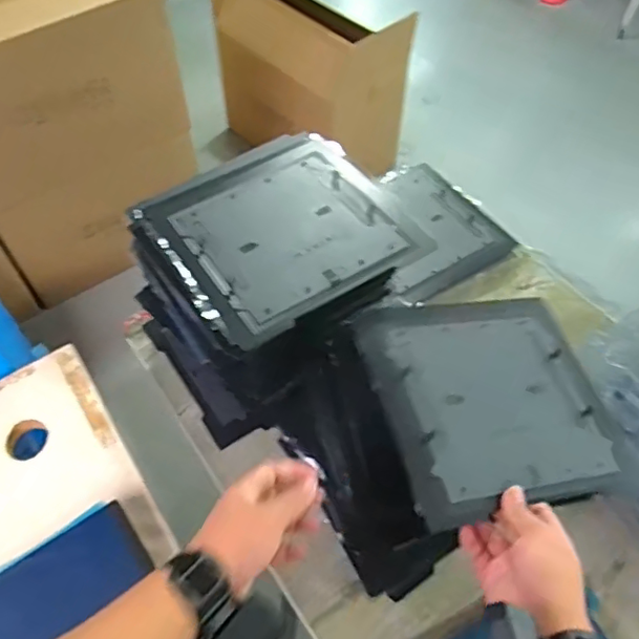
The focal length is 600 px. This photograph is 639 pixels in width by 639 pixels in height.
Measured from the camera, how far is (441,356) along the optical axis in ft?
2.163

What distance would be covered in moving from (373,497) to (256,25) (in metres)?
1.914

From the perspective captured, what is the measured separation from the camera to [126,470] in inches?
29.13

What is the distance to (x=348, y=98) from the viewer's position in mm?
2002

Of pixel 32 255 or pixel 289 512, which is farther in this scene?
pixel 32 255

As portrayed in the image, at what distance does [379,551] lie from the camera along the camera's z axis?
70.0 centimetres

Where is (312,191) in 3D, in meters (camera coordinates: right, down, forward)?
(-0.010, -0.158, 0.746)

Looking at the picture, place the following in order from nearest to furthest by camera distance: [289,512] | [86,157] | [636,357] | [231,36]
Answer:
[289,512], [636,357], [86,157], [231,36]

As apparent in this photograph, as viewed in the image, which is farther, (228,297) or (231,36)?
(231,36)

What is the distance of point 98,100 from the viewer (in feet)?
5.464

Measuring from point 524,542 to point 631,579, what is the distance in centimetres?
32.0

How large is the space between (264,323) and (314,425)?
0.186 meters

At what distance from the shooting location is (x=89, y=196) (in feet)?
6.188

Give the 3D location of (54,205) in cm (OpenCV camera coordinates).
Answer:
(-83.5, -36.0, 184.9)

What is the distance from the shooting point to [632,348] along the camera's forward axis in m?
0.745

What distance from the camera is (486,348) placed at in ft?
2.241

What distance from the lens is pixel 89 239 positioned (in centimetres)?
199.7

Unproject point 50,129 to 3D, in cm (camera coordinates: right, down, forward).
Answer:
(-75.1, -53.1, 164.3)

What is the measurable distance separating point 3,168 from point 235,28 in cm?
99.2

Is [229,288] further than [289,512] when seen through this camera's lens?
Yes

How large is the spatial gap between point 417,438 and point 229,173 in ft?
1.345

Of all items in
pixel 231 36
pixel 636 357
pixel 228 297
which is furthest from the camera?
pixel 231 36

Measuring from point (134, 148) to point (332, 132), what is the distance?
26.63 inches
